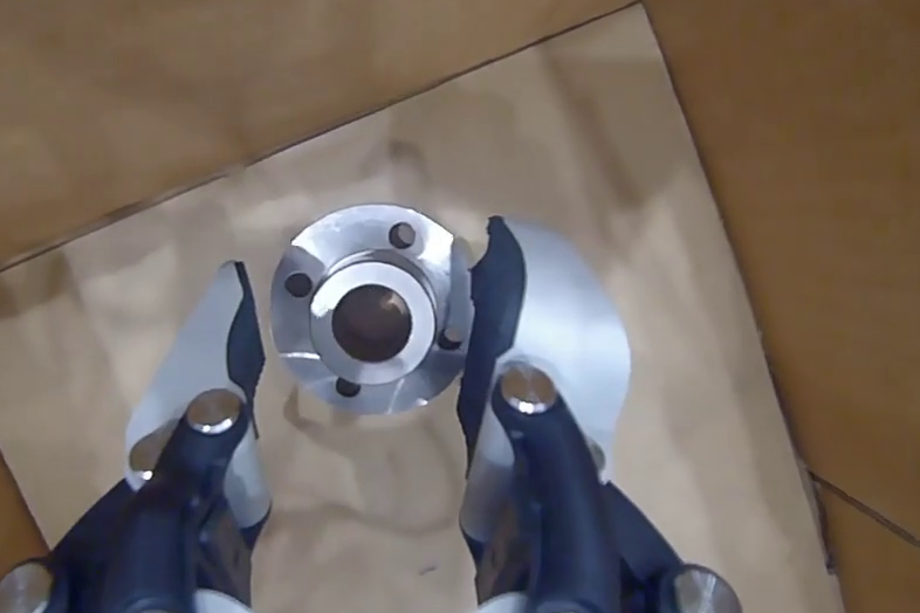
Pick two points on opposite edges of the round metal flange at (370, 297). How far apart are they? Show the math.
Actual size ≈ 5.4 cm
Edges: (370, 204), (370, 413)
Apparent size = 413 - 204 = 209 px
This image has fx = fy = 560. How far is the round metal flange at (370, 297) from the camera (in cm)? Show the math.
Depth = focal length · actual size / apparent size = 560 · 5.4 / 209 = 14.5 cm
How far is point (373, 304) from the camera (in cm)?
13.7
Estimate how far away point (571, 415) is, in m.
0.09
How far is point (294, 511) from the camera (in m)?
0.16
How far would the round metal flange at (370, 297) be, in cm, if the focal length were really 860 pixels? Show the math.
Depth = focal length · actual size / apparent size = 860 · 5.4 / 209 = 22.2 cm
